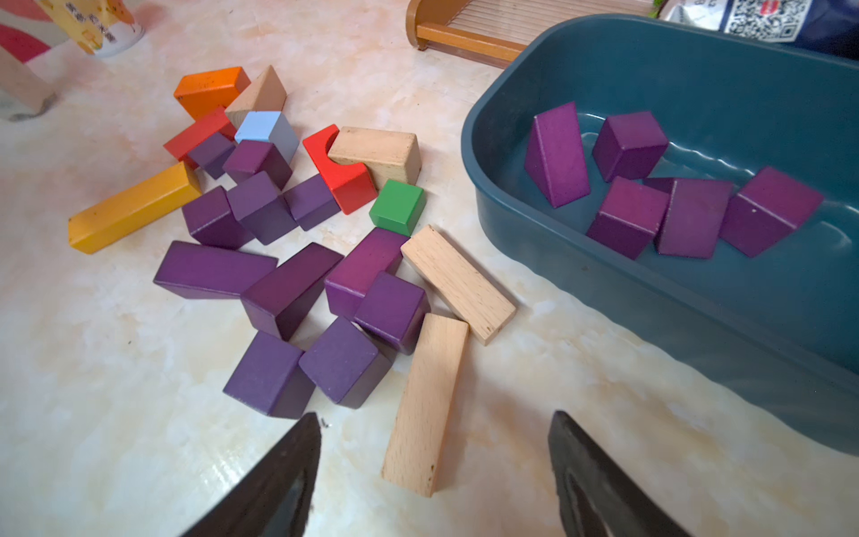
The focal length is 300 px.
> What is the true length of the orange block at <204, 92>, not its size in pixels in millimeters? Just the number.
66
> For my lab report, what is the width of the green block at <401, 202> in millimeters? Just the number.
32
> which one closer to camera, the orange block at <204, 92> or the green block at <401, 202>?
green block
